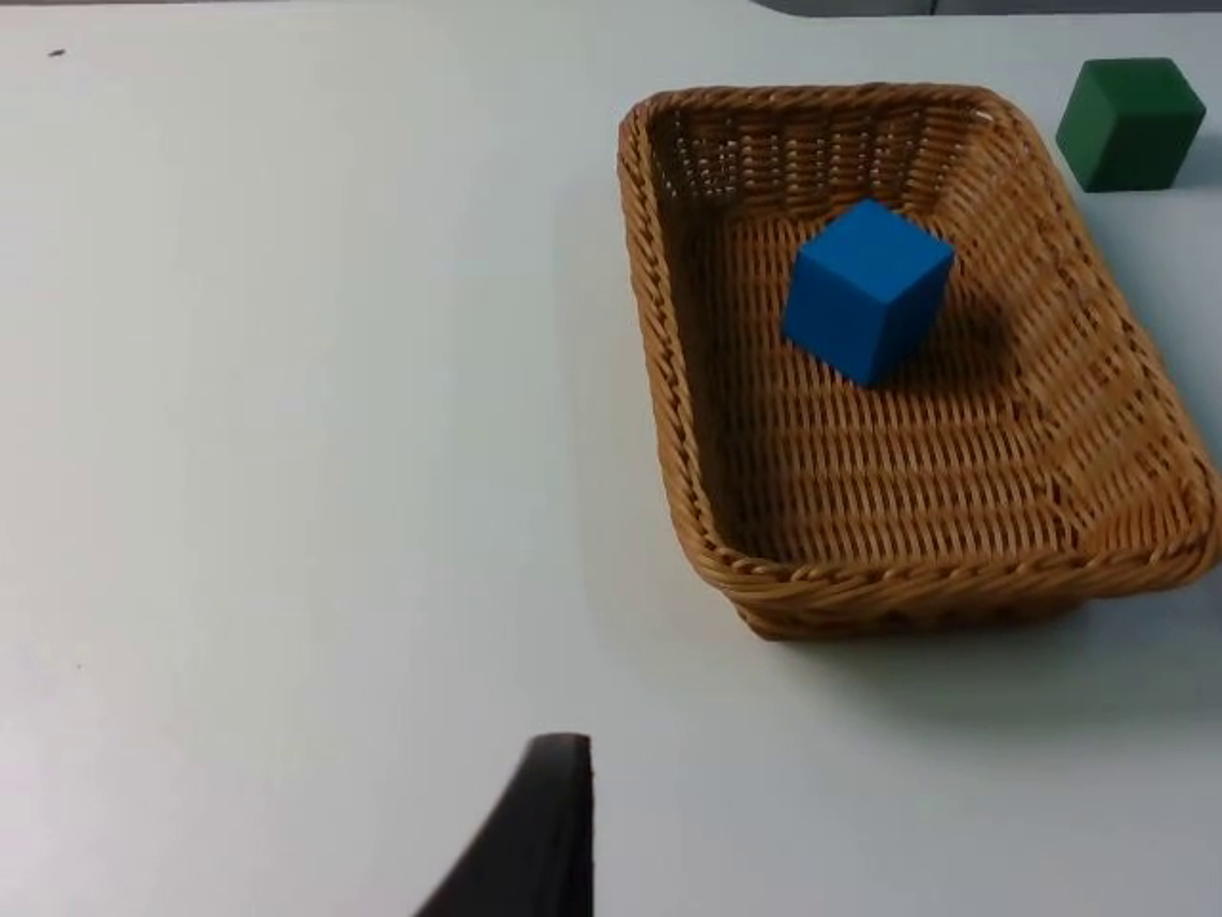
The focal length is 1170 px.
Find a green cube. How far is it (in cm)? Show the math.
Pixel: (1131, 125)
Opposite edges: (1131, 58), (1131, 190)
Size in the image = 190 - 58 = 132 px
Physical size ~ 7.0 cm
Depth = focal length * physical size / size in the image = 1170 * 7.0 / 132 = 62.0 cm
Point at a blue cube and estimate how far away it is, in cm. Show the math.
Pixel: (865, 291)
Opposite edges: (821, 361), (906, 218)
Size in the image = sqrt((906 - 821)**2 + (361 - 218)**2) = 166 px
Physical size ~ 7.3 cm
Depth = focal length * physical size / size in the image = 1170 * 7.3 / 166 = 51.5 cm
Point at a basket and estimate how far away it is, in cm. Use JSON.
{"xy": [900, 363], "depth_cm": 54.4}
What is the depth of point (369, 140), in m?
0.662
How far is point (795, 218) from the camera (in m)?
0.614
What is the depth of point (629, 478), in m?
0.513
